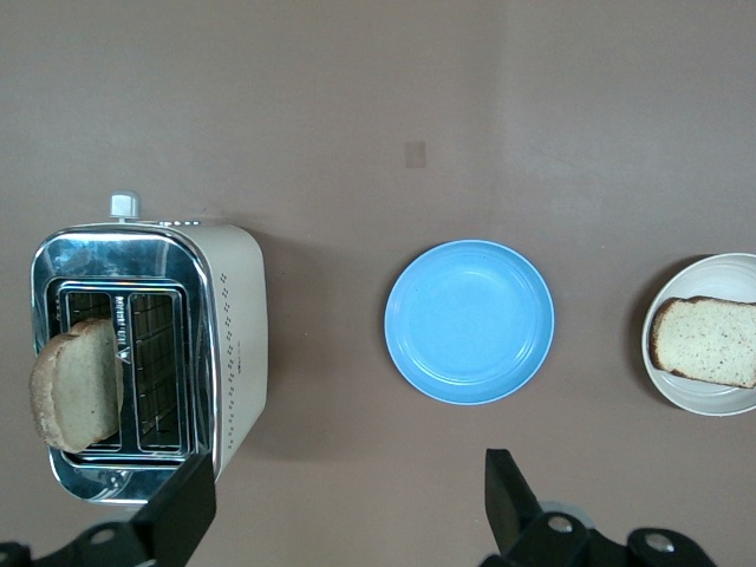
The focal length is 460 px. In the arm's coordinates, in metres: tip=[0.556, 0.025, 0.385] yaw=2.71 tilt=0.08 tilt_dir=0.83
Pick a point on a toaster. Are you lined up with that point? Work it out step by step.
Toaster: at (177, 284)
Going straight down, the gripper lands at: (381, 286)
Offset right in the image: about -0.158 m
Offset up in the image: about 0.035 m
Image right, in the arm's axes = (cos(yaw), sin(yaw)) = (cos(2.71), sin(2.71)) = (-0.908, 0.418)
Image up, in the arm's axes = (-sin(yaw), cos(yaw)) = (-0.418, -0.908)
Move = offset right * image right + offset up * image up = -0.158 * (-0.908, 0.418) + 0.035 * (-0.418, -0.908) = (0.129, -0.098) m
Target = tip + move = (0.556, 0.025) + (0.129, -0.098) = (0.685, -0.073) m
Distance to move = sqrt(0.129^2 + (-0.098)^2) = 0.162 m
Lined up (within 0.02 m)? 0.162 >= 0.02, so no
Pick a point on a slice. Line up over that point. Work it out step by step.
Slice: at (77, 375)
Going straight down, the gripper lands at: (381, 286)
Offset right in the image: about -0.240 m
Offset up in the image: about -0.034 m
Image right, in the arm's axes = (cos(yaw), sin(yaw)) = (cos(2.71), sin(2.71)) = (-0.908, 0.418)
Image up, in the arm's axes = (-sin(yaw), cos(yaw)) = (-0.418, -0.908)
Move = offset right * image right + offset up * image up = -0.240 * (-0.908, 0.418) + (-0.034) * (-0.418, -0.908) = (0.232, -0.069) m
Target = tip + move = (0.556, 0.025) + (0.232, -0.069) = (0.788, -0.044) m
Distance to move = sqrt(0.232^2 + (-0.069)^2) = 0.242 m
Lined up before moving (within 0.02 m)? 0.242 >= 0.02, so no
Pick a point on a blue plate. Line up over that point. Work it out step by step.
Blue plate: at (470, 306)
Going straight down, the gripper lands at: (381, 286)
Offset right in the image: about 0.107 m
Offset up in the image: about -0.025 m
Image right, in the arm's axes = (cos(yaw), sin(yaw)) = (cos(2.71), sin(2.71)) = (-0.908, 0.418)
Image up, in the arm's axes = (-sin(yaw), cos(yaw)) = (-0.418, -0.908)
Move = offset right * image right + offset up * image up = 0.107 * (-0.908, 0.418) + (-0.025) * (-0.418, -0.908) = (-0.087, 0.067) m
Target = tip + move = (0.556, 0.025) + (-0.087, 0.067) = (0.469, 0.092) m
Distance to move = sqrt((-0.087)^2 + 0.067^2) = 0.110 m
Lined up before moving (within 0.02 m)? 0.110 >= 0.02, so no
